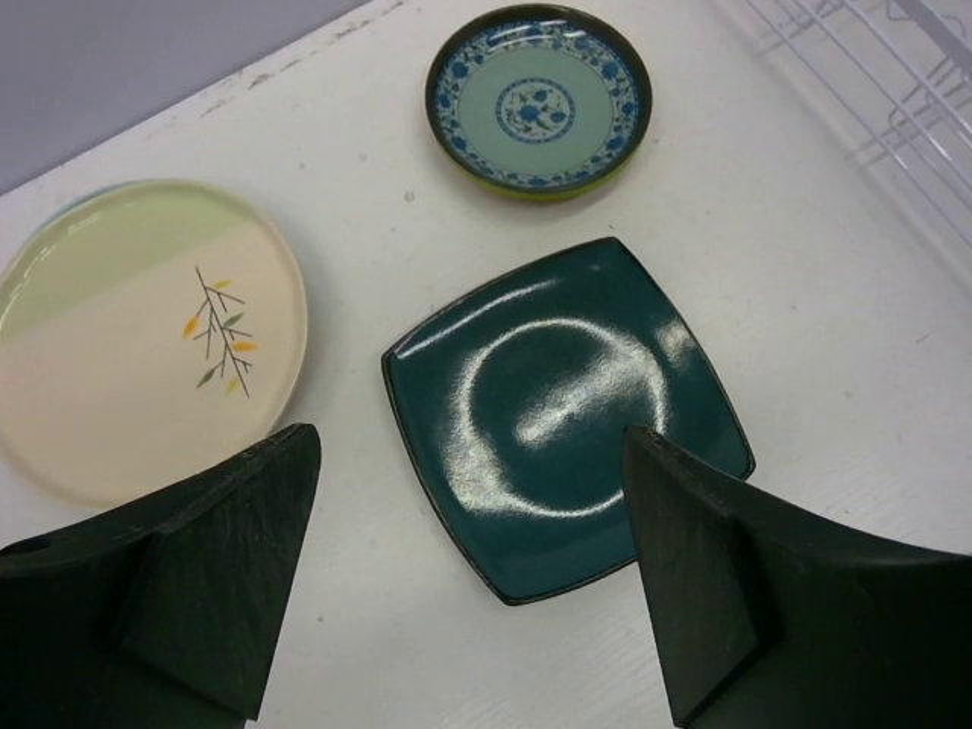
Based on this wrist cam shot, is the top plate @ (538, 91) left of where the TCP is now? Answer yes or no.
no
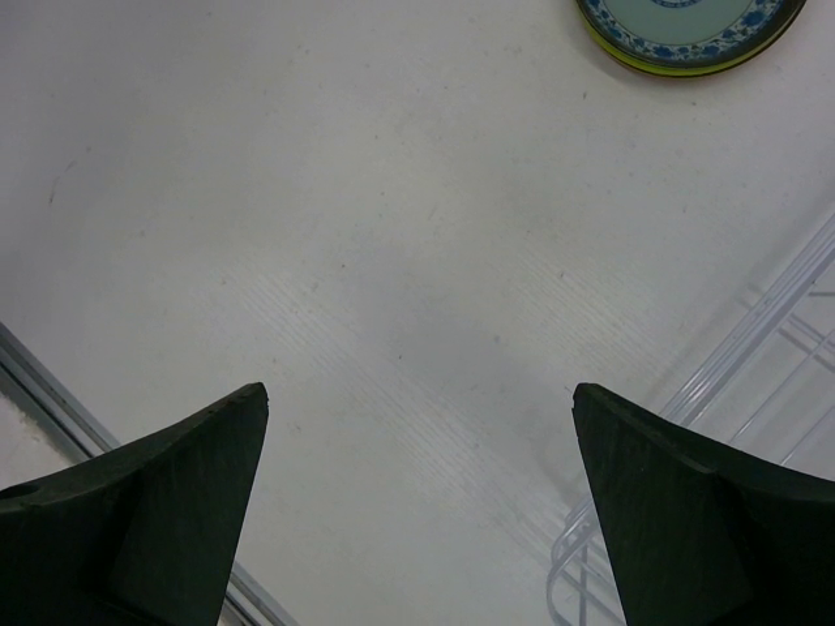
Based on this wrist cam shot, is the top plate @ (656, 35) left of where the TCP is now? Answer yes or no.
no
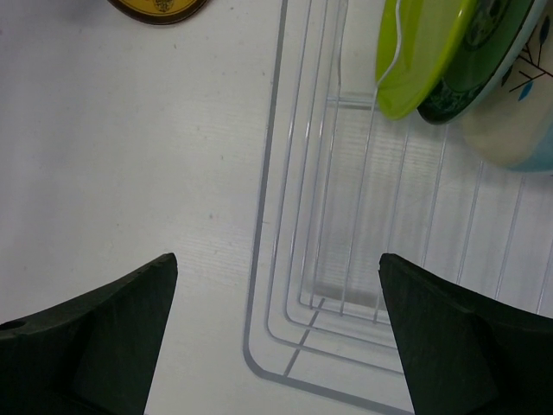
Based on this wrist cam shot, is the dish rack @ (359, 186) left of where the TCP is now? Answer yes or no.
no
